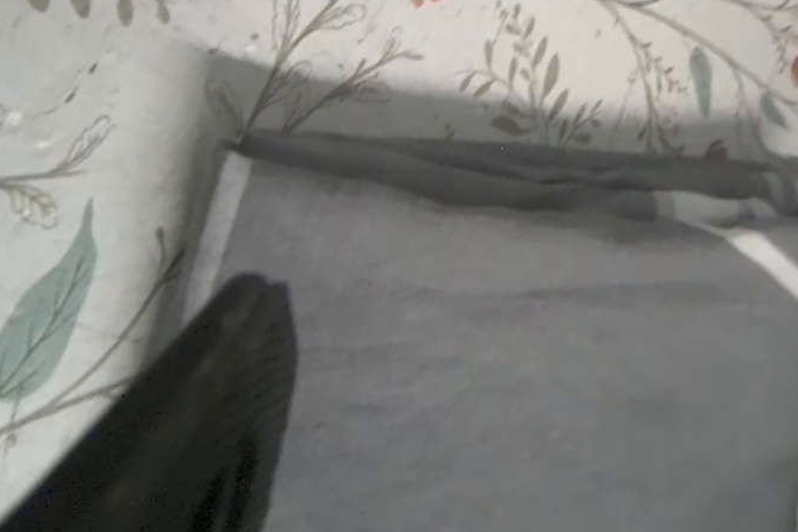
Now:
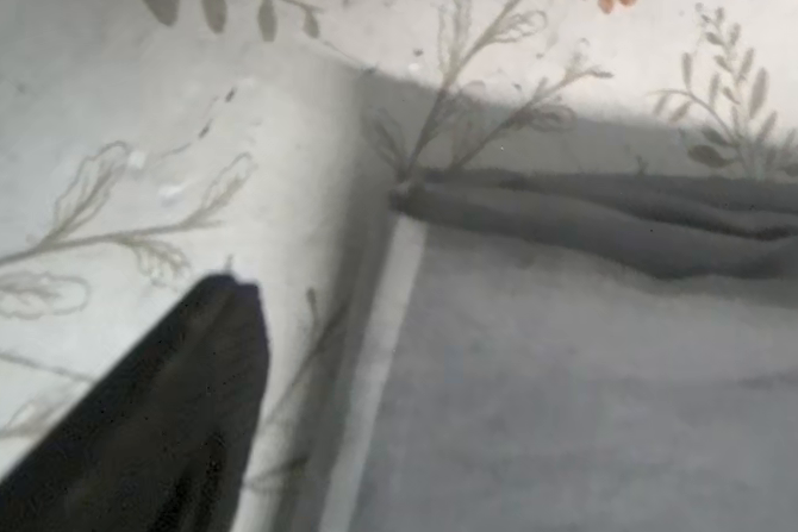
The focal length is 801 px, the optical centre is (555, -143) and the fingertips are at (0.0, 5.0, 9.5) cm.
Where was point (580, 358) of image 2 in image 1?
[381, 271]
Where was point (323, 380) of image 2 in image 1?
[168, 301]
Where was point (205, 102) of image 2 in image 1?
[71, 74]
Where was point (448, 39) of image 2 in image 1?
[280, 26]
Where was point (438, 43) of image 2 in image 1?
[272, 29]
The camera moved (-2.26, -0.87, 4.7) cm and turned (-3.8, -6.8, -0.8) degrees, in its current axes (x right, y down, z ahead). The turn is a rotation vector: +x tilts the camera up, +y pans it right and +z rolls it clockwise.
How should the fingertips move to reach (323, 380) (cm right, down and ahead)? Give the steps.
Match in image 1: (168, 301)
Lens distortion: small
With the camera's turn undone = (168, 301) rotated by (3.8, 6.8, 0.8) degrees = (284, 211)
Disparity in y = 211 − 380 = -169 px
Pixels from centre = 211 − (-143) = 354 px
Depth = (focal length × move down − pixels from centre × move ahead) / disparity = (801 × (-0.87) − 354 × 4.7) / (-169) = (-696.87 − 1663.8) / (-169) = -2360.67 / (-169) = 14.0 cm
Right of the camera ≈ -4.1 cm
Down from the camera ≈ 8.6 cm
Offset = (right, down, depth) − fingertips = (-4.1, 8.6, 14.0) − (0.0, 5.0, 9.5) = (-4.1, 3.6, 4.5) cm
If I closed now, would that point be between the fingertips? no
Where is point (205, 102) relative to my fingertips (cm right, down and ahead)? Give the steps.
Match in image 1: (71, 74)
Lens distortion: small
With the camera's turn undone = (71, 74) rotated by (3.8, 6.8, 0.8) degrees = (196, 1)
Disparity in y = 1 − 102 = -101 px
Pixels from centre = 1 − (-143) = 144 px
Depth = (focal length × move down − pixels from centre × move ahead) / disparity = (801 × (-0.87) − 144 × 4.7) / (-101) = (-696.87 − 676.8) / (-101) = -1373.67 / (-101) = 13.6 cm
Right of the camera ≈ -6.0 cm
Down from the camera ≈ 3.9 cm
Offset = (right, down, depth) − fingertips = (-6.0, 3.9, 13.6) − (0.0, 5.0, 9.5) = (-6.0, -1.1, 4.1) cm
If I closed now, would that point be between the fingertips? no
